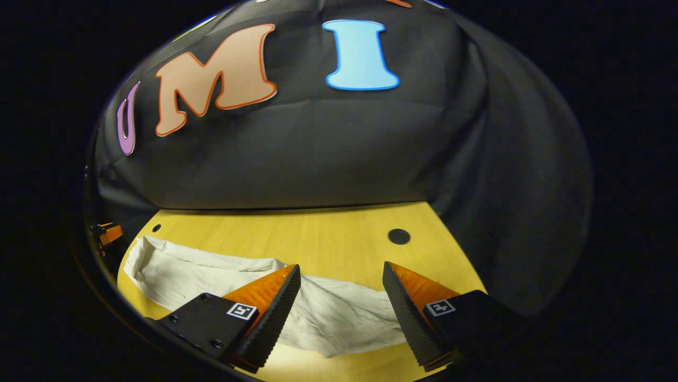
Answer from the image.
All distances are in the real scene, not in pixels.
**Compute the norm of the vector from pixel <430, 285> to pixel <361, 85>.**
411 millimetres

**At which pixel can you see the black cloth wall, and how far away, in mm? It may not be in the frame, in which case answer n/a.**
<318, 153>, 382 millimetres

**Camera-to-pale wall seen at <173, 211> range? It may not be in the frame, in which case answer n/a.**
n/a

